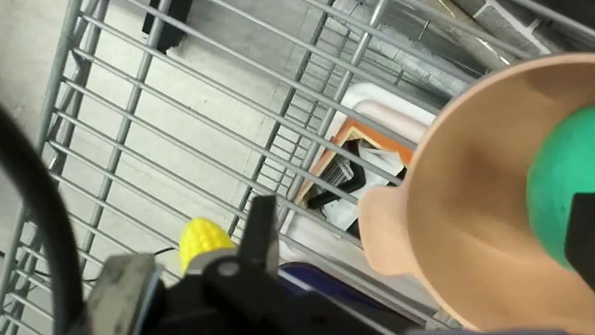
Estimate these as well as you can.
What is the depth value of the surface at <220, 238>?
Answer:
about 28.7 centimetres
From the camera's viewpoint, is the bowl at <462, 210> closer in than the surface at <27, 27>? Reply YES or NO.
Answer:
YES
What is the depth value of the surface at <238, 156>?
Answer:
about 110.8 centimetres
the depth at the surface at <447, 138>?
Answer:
about 21.2 centimetres
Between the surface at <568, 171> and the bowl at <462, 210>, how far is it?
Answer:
about 5.1 centimetres
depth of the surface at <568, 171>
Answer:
about 20.2 centimetres
